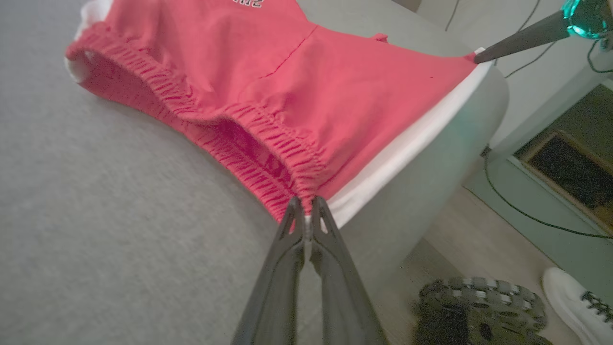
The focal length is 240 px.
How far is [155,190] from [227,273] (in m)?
0.065

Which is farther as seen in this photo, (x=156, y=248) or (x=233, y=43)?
(x=233, y=43)

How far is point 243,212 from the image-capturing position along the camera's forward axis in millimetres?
146

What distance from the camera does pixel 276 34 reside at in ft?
0.741

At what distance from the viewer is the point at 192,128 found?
0.519 feet

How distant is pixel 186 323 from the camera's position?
0.112 metres

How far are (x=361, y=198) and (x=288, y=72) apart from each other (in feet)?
0.384

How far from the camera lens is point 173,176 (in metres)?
0.145

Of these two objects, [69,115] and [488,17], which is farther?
[488,17]

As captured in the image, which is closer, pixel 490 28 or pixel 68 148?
pixel 68 148

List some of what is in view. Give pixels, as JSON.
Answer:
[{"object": "elastic waistband", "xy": [268, 134]}]

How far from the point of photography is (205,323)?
115 millimetres

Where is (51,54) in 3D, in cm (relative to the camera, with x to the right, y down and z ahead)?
(-21.5, -9.4, 18.5)

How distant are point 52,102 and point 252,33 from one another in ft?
0.529

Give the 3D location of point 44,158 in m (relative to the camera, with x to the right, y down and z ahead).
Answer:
(-0.154, -0.004, 0.131)

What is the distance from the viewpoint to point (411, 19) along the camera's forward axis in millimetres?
483

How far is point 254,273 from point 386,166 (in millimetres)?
100

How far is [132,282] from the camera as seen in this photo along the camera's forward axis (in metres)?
0.112
